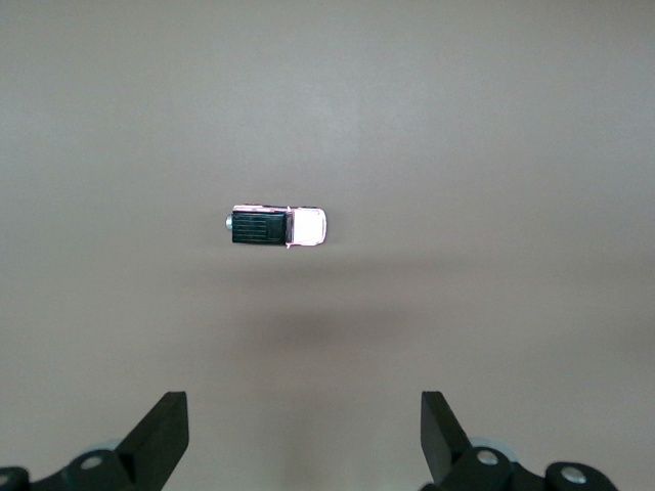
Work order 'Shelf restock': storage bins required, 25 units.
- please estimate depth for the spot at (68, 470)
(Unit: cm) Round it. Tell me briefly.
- I'd estimate 10 centimetres.
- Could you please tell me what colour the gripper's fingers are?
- The gripper's fingers are black.
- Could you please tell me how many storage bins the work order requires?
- 25 units
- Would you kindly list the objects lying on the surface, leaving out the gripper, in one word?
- Car
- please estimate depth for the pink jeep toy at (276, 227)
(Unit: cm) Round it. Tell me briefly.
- The depth is 52 centimetres.
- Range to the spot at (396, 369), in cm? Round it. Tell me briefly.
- 60 centimetres or so.
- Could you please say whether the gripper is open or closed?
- The gripper is open.
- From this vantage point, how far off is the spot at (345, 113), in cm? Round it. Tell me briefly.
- 53 centimetres, roughly.
